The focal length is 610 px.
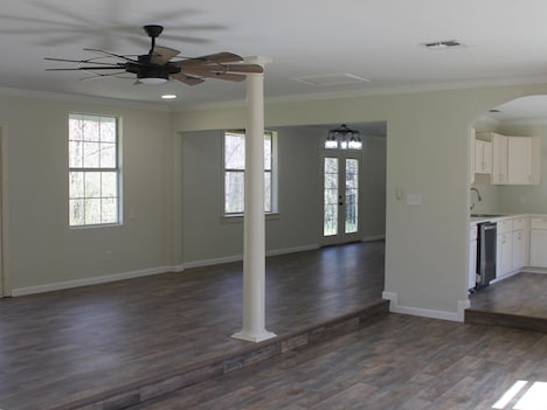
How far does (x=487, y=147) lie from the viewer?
28.1 feet

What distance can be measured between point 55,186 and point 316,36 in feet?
13.9

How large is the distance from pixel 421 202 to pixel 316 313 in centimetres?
164

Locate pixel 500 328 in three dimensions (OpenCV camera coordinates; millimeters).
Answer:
(2256, 1232, 6217)

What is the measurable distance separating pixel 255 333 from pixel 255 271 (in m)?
0.52

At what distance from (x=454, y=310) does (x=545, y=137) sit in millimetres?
4408

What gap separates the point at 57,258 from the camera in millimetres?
7209

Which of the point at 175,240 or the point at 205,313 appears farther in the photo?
the point at 175,240

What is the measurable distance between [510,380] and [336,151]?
7.61 metres

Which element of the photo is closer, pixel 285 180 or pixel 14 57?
pixel 14 57

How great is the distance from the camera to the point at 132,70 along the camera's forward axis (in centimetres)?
377

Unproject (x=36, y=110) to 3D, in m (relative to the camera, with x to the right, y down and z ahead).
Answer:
(-2.73, -1.09, 6.92)

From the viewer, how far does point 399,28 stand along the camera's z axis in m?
4.00

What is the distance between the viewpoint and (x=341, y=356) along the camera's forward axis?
520 centimetres

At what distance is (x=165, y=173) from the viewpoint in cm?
852

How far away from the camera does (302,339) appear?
5.45m

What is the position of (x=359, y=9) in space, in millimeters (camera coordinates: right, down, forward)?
(496, -1130, 3561)

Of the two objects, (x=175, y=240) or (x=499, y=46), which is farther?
(x=175, y=240)

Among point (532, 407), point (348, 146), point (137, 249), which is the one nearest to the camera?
point (532, 407)

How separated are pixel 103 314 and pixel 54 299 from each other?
103 centimetres

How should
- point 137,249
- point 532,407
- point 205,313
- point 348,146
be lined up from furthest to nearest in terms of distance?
point 348,146 > point 137,249 > point 205,313 > point 532,407

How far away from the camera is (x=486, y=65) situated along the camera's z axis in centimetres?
535

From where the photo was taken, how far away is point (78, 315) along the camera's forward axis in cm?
584
